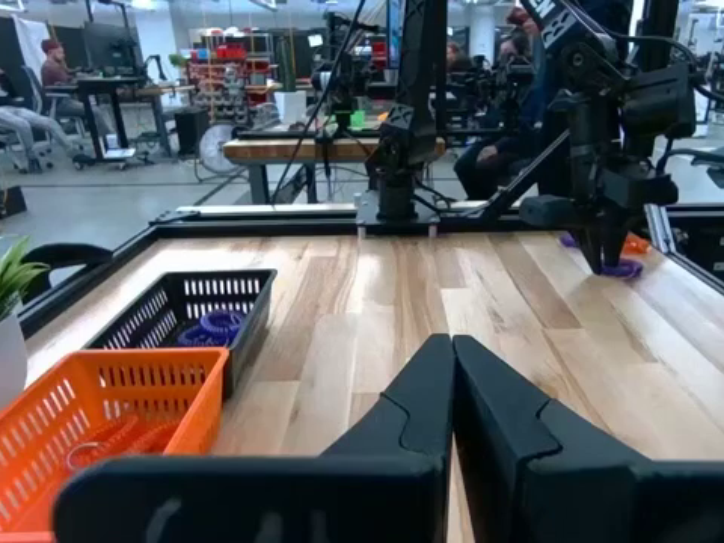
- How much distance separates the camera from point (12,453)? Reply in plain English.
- Along the camera's viewing axis, point (12,453) is 12.2 in out.
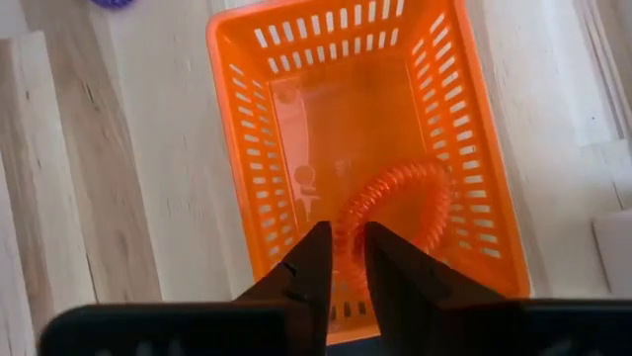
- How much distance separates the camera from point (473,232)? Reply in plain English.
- Along the camera's viewing axis, point (473,232) is 6.2 in out.
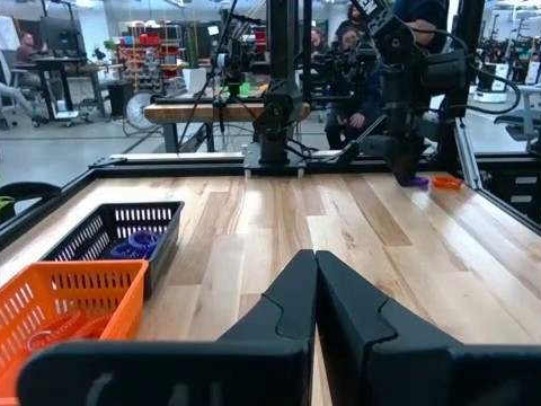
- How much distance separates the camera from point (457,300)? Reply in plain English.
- Along the camera's viewing axis, point (457,300) is 14.5 in out.
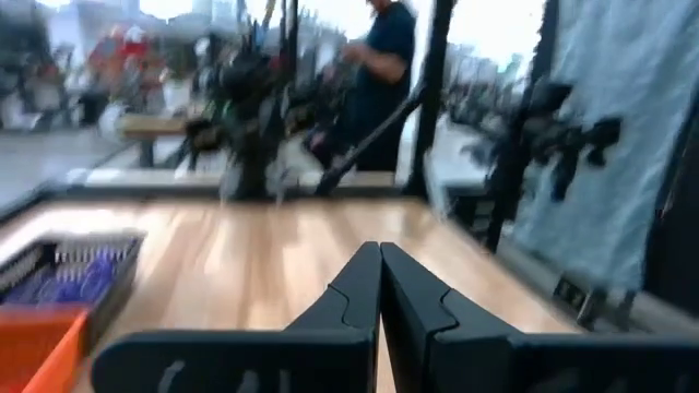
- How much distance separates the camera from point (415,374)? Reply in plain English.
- Along the camera's viewing axis, point (415,374) is 2.8 in out.
